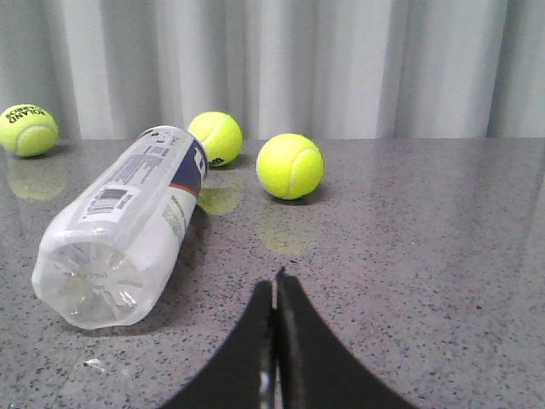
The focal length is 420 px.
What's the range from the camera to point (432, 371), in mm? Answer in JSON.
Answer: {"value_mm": 218}
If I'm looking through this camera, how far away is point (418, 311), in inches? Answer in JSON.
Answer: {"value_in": 10}
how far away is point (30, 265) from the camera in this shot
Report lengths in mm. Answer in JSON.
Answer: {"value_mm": 310}
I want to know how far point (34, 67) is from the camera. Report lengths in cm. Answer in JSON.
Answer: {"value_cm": 61}
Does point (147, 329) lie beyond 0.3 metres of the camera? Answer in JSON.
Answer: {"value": false}
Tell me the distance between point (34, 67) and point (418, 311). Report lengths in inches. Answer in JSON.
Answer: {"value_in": 24}
